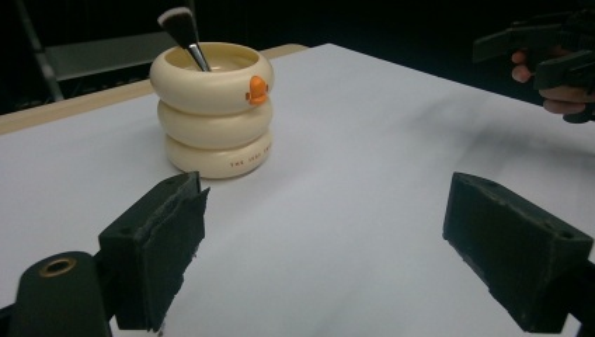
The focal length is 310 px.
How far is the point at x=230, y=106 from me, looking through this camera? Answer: ~23.6 cm
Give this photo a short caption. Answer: Robot gripper facing a cream holder on a white table
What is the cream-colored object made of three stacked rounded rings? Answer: A holder cup
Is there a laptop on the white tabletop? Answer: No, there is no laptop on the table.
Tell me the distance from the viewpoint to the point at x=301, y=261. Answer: ~22.2 cm
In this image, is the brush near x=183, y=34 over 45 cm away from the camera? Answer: no
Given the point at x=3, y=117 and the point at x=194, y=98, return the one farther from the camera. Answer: the point at x=3, y=117
